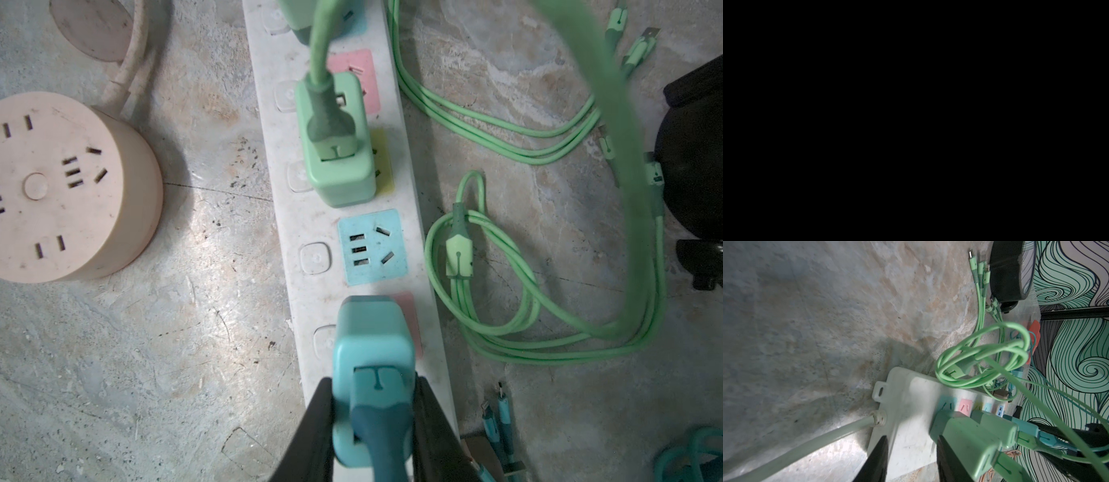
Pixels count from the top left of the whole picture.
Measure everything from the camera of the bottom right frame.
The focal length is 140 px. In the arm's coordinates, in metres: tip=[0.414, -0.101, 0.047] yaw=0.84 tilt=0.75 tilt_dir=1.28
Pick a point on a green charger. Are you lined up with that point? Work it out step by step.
Green charger: pixel (963, 441)
Going straight down, the gripper lands at: (903, 435)
Offset right in the picture: about 0.032 m
Offset up in the picture: about -0.003 m
Picture right, in the arm's axes = (cos(yaw), sin(yaw)) = (cos(0.84), sin(0.84)) = (0.667, 0.745)
Picture up, in the arm's axes = (-sin(yaw), cos(yaw)) = (-0.745, 0.667)
Move = offset right * picture right + offset up * picture up = 0.032 * (0.667, 0.745) + (-0.003) * (-0.745, 0.667) = (0.024, 0.022) m
Goal = tip + move = (0.414, -0.101) + (0.024, 0.022) = (0.438, -0.079) m
Length of the move = sqrt(0.024^2 + 0.022^2) = 0.033 m
Lined up (within 0.02 m)? 0.033 >= 0.02, so no
